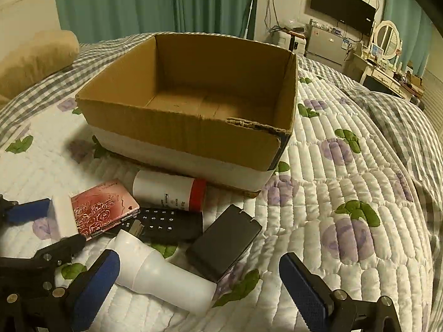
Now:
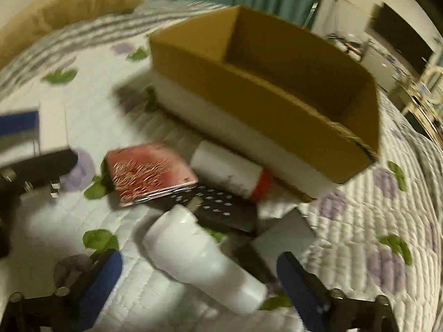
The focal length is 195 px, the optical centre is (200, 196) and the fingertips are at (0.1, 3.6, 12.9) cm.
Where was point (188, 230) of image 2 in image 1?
[131, 248]
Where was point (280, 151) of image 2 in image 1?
[203, 160]
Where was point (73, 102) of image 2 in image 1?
[35, 164]
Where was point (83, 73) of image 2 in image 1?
[38, 136]
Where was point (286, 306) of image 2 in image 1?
[234, 299]
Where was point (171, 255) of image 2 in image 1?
[124, 273]
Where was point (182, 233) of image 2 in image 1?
[127, 253]
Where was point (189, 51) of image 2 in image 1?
[107, 102]
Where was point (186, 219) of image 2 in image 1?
[129, 240]
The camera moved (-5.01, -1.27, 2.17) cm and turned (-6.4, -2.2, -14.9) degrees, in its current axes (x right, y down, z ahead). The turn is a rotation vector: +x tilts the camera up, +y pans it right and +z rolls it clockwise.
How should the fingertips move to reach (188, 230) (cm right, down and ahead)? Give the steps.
In image 1: (131, 248)
Lens distortion: too large to triangulate
Estimated depth ≈ 13.4 cm
Right of the camera = (x - centre x) × depth / focal length = (188 - 200) × 13.4 / 195 = -0.8 cm
Down from the camera = (y - centre y) × depth / focal length = (230 - 196) × 13.4 / 195 = 2.3 cm
From the fingertips = (right, down, depth) - fingertips = (-0.8, 2.3, 13.4) - (0.1, 3.6, 12.9) = (-0.9, -1.3, 0.5) cm
If I closed now, would that point be between the fingertips? maybe
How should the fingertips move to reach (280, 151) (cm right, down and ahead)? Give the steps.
In image 1: (203, 160)
Lens distortion: too large to triangulate
Estimated depth ≈ 15.4 cm
Right of the camera ≈ 6.9 cm
Down from the camera ≈ -3.9 cm
From the fingertips = (right, down, depth) - fingertips = (6.9, -3.9, 15.4) - (0.1, 3.6, 12.9) = (6.8, -7.5, 2.5) cm
If I closed now, would that point be between the fingertips? no
